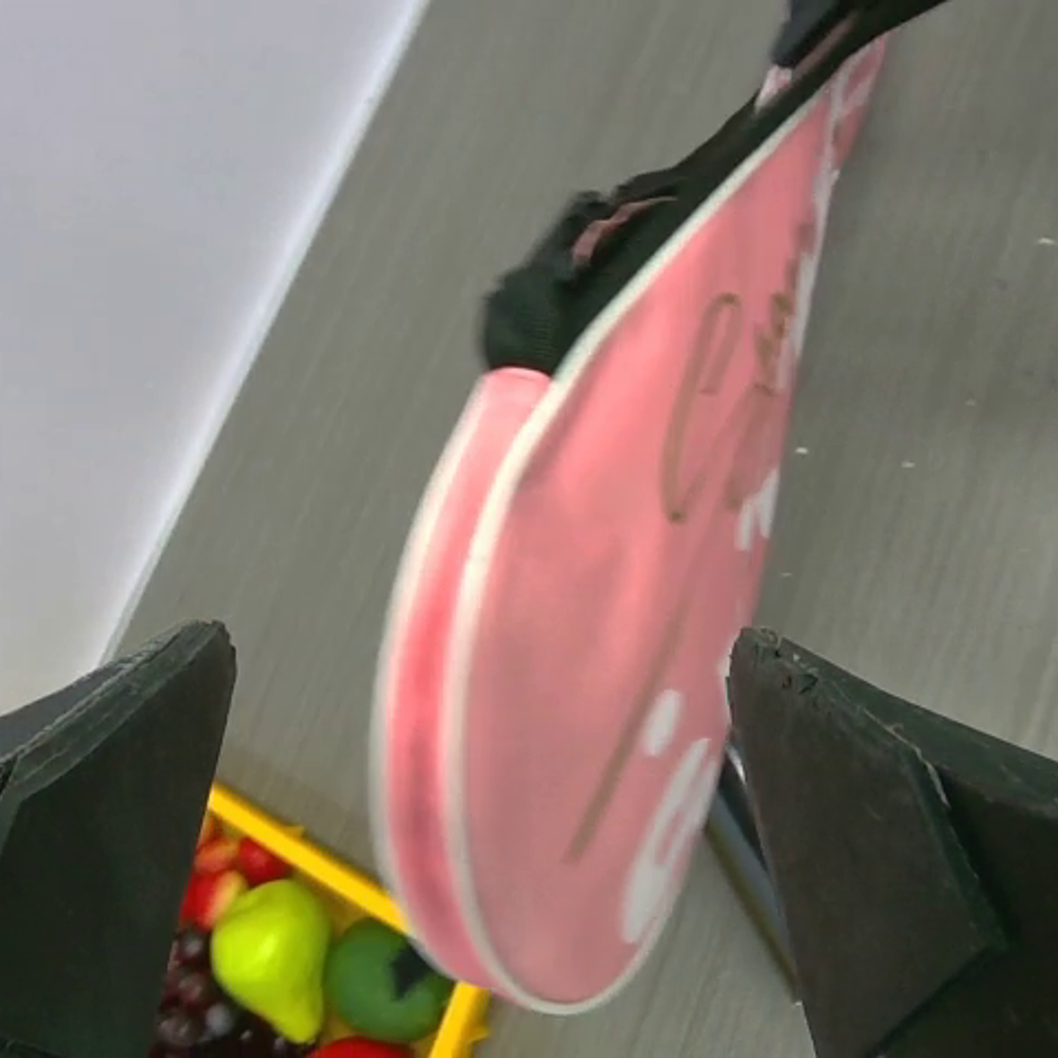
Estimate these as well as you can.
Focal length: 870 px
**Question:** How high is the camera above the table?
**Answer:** The lens's height over the table is 52.0 cm.

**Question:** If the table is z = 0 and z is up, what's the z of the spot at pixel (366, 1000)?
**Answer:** Relative to the table, the height of the spot at pixel (366, 1000) is 6.2 cm.

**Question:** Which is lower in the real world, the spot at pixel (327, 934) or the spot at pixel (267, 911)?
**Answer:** The one that's lower is the spot at pixel (327, 934).

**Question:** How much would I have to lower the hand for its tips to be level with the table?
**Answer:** The fingertips are 39.1 cm off the table.

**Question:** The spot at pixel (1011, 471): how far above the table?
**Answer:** The spot at pixel (1011, 471) is 0.0 cm above the table.

